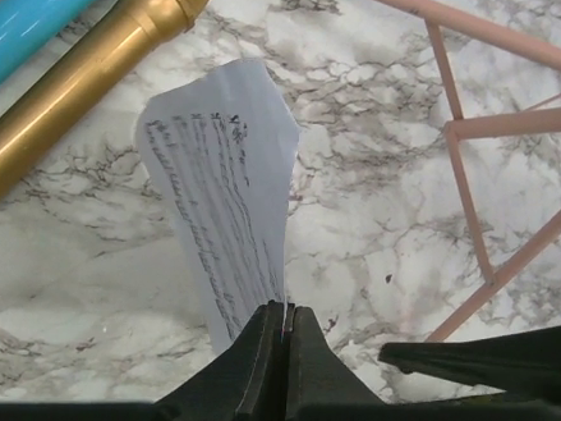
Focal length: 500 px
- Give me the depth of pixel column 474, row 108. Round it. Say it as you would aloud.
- Fifty-six centimetres.
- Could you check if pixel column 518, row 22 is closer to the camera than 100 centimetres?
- Yes.
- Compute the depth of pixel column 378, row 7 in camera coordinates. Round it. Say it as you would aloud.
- Forty-eight centimetres.
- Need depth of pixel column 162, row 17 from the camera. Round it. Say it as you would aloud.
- Thirty-four centimetres.
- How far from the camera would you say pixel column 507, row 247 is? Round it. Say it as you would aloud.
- Sixty centimetres.
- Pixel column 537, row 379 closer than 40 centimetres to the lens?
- Yes.
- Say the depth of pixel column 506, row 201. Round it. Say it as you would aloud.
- Sixty centimetres.
